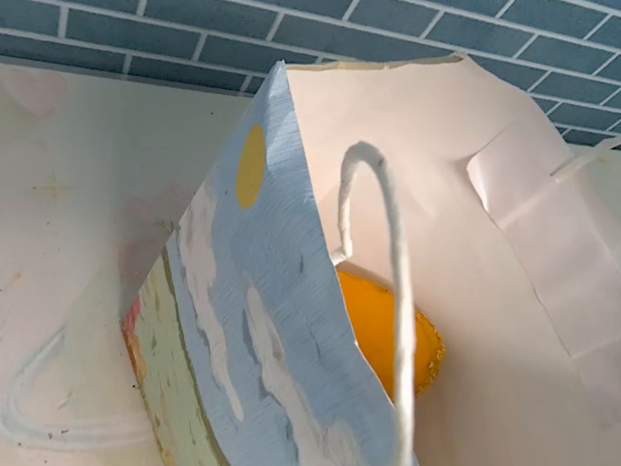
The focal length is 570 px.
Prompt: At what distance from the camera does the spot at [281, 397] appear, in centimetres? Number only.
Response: 21

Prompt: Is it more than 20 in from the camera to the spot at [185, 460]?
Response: No

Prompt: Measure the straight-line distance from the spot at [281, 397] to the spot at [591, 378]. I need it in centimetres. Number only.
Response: 13

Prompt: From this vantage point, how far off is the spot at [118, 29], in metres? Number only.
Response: 0.49

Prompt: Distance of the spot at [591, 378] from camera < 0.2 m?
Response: No

